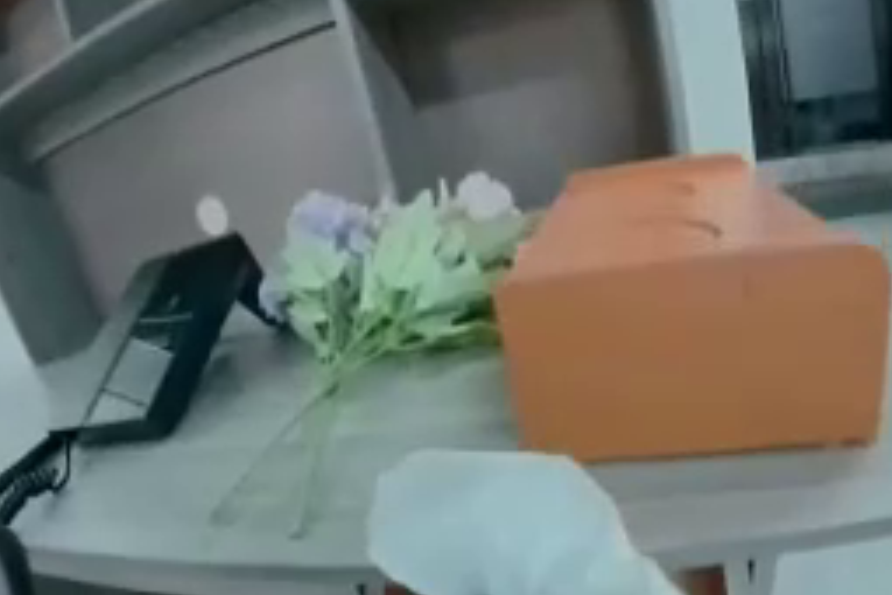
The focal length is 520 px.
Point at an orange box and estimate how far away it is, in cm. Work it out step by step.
Location: (697, 316)
Edges: (499, 320), (890, 292)
Apparent span = sqrt((890 - 499)^2 + (320 - 292)^2) = 392 px
Physical span ≈ 14.5 cm
Depth = focal length * physical span / apparent span = 520 * 14.5 / 392 = 19.2 cm
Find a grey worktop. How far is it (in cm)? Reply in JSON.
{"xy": [883, 488], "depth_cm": 16.6}
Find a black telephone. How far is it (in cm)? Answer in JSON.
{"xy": [166, 330], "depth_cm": 36.0}
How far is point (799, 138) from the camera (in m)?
2.924
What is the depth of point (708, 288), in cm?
17.8
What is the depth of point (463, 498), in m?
0.106
